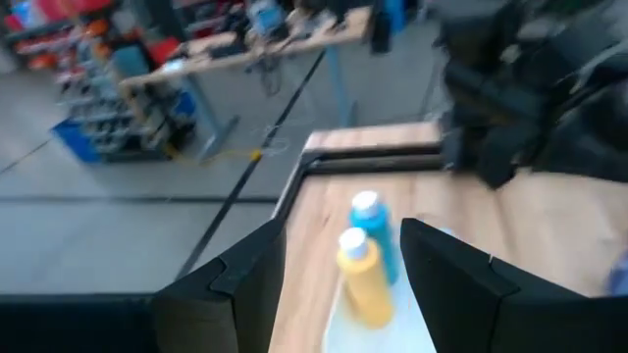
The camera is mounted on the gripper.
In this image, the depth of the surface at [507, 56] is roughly 0.30 m.
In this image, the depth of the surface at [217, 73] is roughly 4.47 m.
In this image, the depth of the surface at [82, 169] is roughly 3.20 m.
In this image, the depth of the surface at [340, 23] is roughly 1.88 m.
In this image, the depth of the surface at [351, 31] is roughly 1.79 m.
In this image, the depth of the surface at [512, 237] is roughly 0.48 m.
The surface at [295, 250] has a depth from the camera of 0.58 m.
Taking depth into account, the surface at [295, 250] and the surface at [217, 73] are 4.43 m apart.
